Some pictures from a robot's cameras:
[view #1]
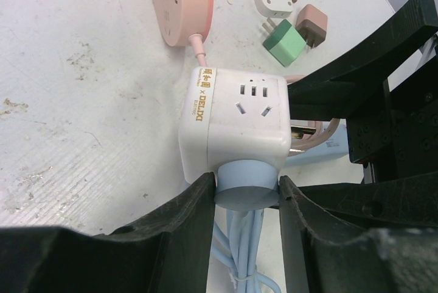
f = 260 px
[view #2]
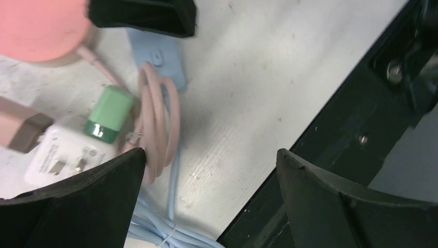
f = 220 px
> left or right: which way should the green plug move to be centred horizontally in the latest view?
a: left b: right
b: right
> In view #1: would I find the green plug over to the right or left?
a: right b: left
a: right
